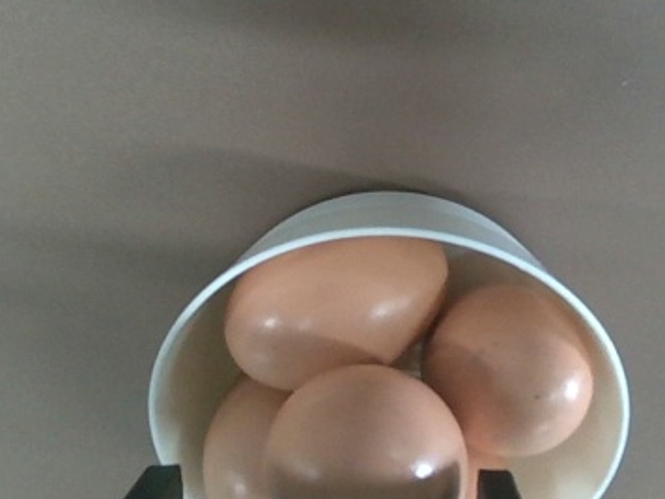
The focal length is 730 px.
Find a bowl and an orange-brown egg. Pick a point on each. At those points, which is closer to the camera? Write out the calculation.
Bowl: at (561, 481), depth ~ 19.4 cm
Orange-brown egg: at (503, 354), depth ~ 17.0 cm
Comparison: 17.0 < 19.4
Closer to the camera: orange-brown egg
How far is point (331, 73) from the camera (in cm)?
18.2
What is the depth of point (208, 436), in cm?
18.9
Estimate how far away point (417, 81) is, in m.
0.18
